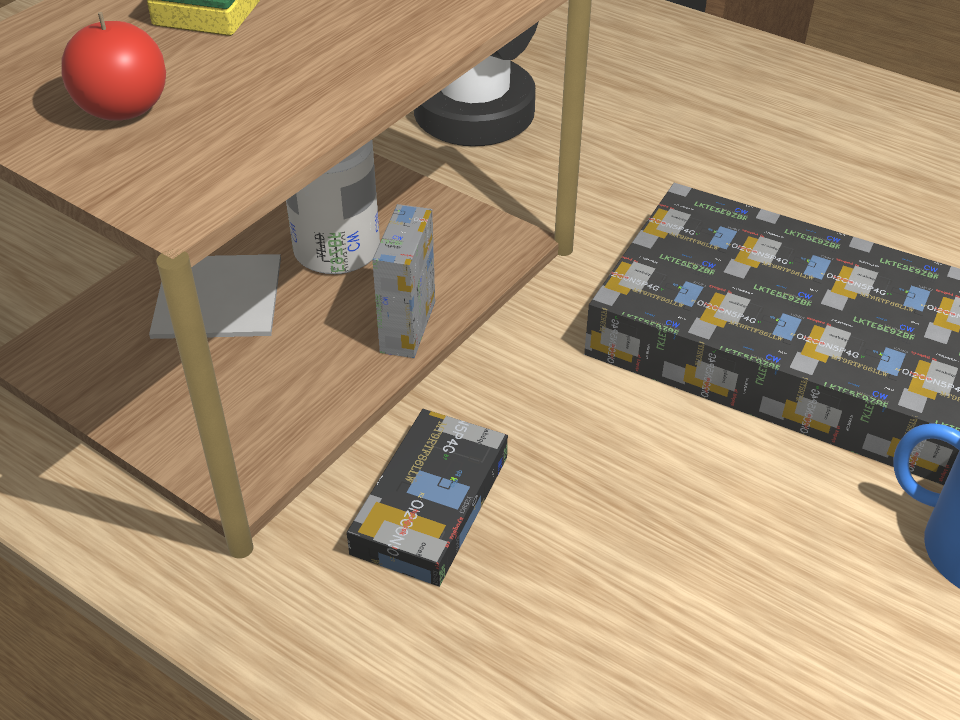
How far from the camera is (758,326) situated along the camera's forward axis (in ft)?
2.871

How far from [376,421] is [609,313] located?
0.636 ft

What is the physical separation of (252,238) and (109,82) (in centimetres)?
34.7

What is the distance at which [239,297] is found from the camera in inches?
37.53

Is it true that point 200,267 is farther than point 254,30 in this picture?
Yes

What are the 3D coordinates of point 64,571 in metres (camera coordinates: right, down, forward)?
(-0.278, 0.141, 0.784)

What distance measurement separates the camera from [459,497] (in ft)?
2.610

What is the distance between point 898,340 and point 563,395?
0.251 m

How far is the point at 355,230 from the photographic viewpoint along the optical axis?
95.2 centimetres

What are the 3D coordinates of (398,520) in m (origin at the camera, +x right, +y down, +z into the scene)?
(-0.054, 0.107, 0.782)

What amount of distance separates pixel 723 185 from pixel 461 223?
0.835ft

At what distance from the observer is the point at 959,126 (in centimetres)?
116.3

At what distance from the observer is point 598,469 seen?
84.8 centimetres

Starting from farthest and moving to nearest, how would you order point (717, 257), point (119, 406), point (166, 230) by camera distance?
point (717, 257) → point (119, 406) → point (166, 230)

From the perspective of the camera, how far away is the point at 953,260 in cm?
101.6

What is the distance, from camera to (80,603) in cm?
77.9

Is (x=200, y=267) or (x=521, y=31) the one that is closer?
(x=521, y=31)
